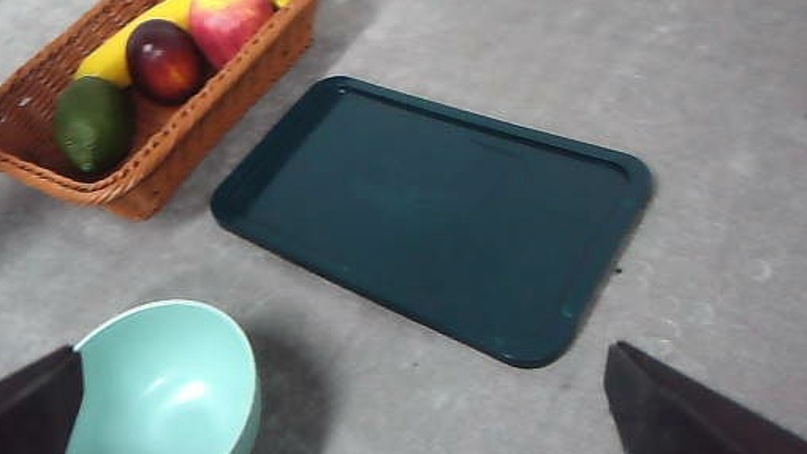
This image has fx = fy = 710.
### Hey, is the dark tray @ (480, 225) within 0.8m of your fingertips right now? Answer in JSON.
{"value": true}

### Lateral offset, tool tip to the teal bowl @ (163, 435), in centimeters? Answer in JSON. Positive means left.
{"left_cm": 10.1}

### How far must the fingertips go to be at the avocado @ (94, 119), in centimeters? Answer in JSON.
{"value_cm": 44.4}

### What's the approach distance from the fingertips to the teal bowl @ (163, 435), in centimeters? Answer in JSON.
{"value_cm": 22.2}

